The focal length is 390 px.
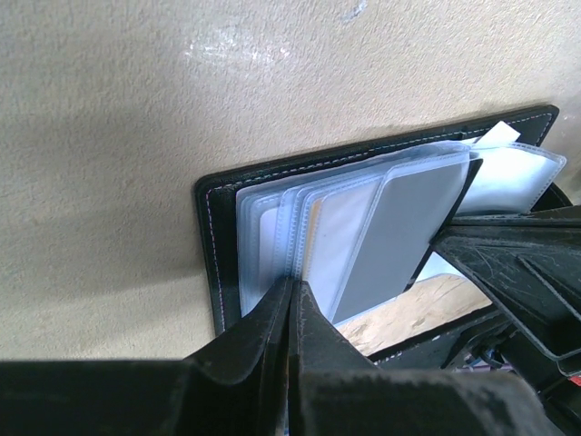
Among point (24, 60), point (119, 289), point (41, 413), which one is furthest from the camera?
point (119, 289)

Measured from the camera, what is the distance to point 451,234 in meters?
0.17

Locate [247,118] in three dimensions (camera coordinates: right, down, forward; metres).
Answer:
(-0.012, -0.027, 0.107)

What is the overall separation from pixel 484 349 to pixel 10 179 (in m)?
0.44

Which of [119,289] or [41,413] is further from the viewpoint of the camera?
[119,289]

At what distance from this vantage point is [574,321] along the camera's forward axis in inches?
6.74

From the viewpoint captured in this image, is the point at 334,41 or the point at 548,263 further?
the point at 548,263

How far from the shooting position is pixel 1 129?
83mm

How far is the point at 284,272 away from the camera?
5.62 inches

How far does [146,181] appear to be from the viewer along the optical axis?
0.11m

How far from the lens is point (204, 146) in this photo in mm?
107

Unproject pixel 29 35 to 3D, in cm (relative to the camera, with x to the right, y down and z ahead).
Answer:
(-4.8, -3.4, 7.4)

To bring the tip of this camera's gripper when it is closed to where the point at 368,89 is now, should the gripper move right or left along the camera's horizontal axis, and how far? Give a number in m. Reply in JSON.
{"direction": "right", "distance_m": 0.023}

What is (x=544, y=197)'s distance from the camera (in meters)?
0.20

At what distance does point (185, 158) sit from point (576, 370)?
0.607ft

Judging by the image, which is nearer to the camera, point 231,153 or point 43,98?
point 43,98

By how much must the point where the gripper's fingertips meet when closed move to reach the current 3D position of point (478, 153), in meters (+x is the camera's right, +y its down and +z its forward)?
(0.075, -0.051, 0.003)

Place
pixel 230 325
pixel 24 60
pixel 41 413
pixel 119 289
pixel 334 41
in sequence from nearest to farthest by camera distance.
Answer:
1. pixel 41 413
2. pixel 24 60
3. pixel 334 41
4. pixel 119 289
5. pixel 230 325

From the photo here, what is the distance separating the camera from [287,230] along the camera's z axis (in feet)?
0.42

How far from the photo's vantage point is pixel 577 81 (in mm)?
165

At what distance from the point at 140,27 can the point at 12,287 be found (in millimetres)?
80

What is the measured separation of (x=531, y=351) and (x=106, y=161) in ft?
1.43

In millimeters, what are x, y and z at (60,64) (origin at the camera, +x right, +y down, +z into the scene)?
(-45, -30, 79)

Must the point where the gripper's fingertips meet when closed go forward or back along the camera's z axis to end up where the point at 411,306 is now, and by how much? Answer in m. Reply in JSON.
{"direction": "forward", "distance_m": 0.119}

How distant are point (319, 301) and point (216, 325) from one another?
0.04 m

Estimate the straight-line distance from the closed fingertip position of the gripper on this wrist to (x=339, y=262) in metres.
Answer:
0.02

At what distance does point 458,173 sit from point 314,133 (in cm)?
6.9
